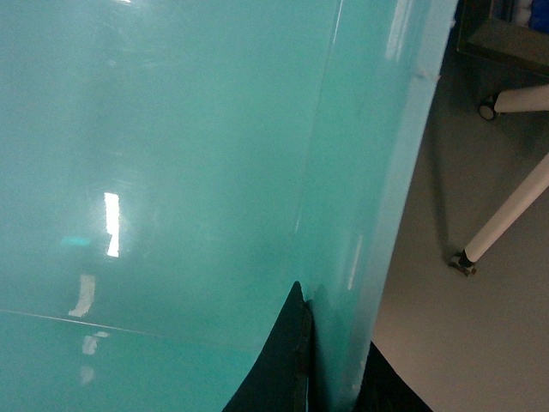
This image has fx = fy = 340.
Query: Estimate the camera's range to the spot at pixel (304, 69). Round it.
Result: Around 16 cm.
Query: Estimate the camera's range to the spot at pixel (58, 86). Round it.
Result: Around 15 cm.
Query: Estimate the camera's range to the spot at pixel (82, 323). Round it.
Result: Around 17 cm.
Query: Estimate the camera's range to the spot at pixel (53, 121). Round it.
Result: Around 16 cm.
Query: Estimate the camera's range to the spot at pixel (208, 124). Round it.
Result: Around 16 cm.
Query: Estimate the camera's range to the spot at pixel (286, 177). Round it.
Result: Around 16 cm.
